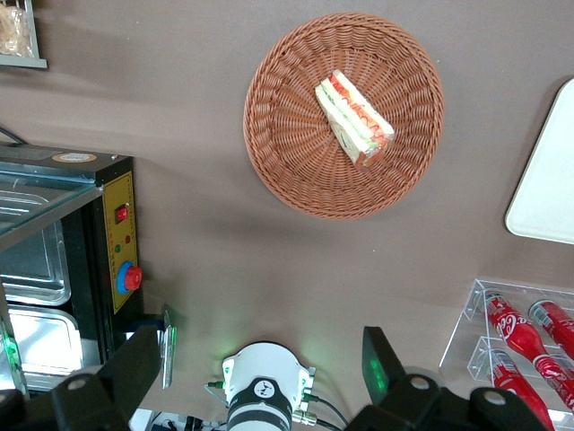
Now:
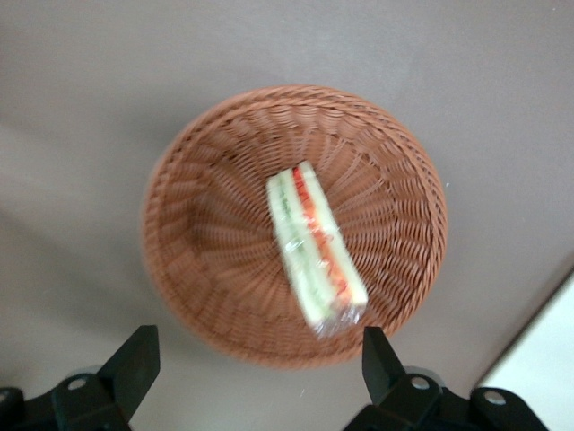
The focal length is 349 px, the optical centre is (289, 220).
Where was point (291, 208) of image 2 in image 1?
[334, 98]
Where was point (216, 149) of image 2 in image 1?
[278, 77]
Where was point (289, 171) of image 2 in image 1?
[326, 79]
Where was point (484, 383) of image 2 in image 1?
[509, 210]
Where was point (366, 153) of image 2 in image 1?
[374, 54]
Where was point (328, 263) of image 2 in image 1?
[365, 119]
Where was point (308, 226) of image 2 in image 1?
[348, 103]
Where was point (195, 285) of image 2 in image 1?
[283, 175]
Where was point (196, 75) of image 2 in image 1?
[254, 35]
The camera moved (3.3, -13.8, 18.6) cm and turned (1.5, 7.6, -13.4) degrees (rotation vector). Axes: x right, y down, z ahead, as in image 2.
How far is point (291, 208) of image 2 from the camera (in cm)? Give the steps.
Same point in image 1: (334, 98)
Lens distortion: small
Corrected for the turn = (334, 98) rotated by (-1.5, -7.6, 13.4) degrees = (313, 118)
Shift in y = 118 - 208 = -90 px
Pixels from centre = 118 - 220 = -102 px
Depth = (focal length · move down - pixels from centre · move ahead) / shift = (349 · (-13.8) - (-102) · 18.6) / (-90) = (-4816.2 - (-1897.2)) / (-90) = -2919 / (-90) = 32.4 cm
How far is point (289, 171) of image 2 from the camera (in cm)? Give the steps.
Same point in image 1: (326, 79)
Lens distortion: small
Corrected for the turn = (326, 79) rotated by (-1.5, -7.6, 13.4) degrees = (310, 98)
Shift in y = 98 - 171 = -73 px
Pixels from centre = 98 - 220 = -122 px
Depth = (focal length · move down - pixels from centre · move ahead) / shift = (349 · (-13.8) - (-122) · 18.6) / (-73) = (-4816.2 - (-2269.2)) / (-73) = -2547 / (-73) = 34.9 cm
